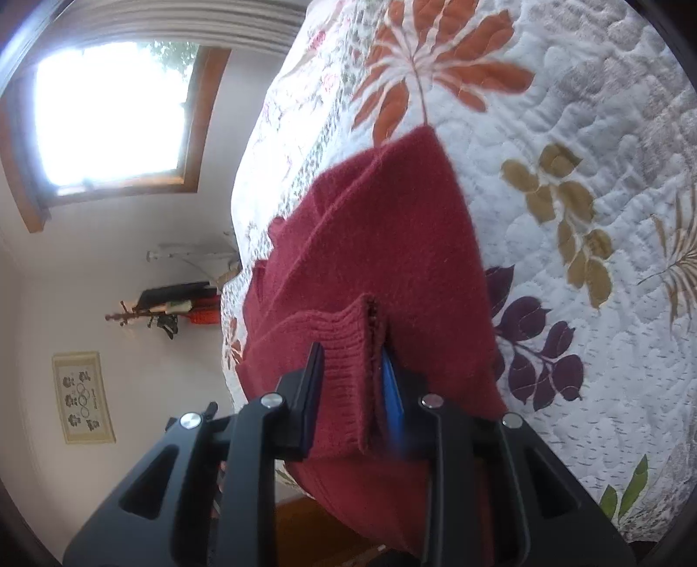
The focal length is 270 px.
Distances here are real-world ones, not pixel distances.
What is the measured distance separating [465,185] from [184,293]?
240.7 cm

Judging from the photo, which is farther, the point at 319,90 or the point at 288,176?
the point at 288,176

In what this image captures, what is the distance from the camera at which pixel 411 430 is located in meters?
0.07

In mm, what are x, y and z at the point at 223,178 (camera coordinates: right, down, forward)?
(-1073, -917, 1964)

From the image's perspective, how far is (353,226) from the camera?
0.13 metres

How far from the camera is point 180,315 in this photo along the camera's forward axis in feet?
6.82

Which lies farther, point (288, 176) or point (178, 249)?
point (178, 249)

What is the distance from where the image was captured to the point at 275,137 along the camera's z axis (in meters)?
0.85

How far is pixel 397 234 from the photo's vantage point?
120 millimetres

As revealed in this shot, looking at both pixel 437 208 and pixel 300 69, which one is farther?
pixel 300 69

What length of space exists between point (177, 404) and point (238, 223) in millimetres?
1865

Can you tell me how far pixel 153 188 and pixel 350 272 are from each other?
96.71 inches

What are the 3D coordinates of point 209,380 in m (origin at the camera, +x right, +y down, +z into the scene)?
(-1.365, 0.897, 2.243)

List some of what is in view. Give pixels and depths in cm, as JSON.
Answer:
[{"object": "coat rack", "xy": [166, 311], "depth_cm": 195.0}]

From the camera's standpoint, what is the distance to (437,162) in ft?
0.36

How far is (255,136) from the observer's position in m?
1.04

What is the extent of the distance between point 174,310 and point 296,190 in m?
2.14

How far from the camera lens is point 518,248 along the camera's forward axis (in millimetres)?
115
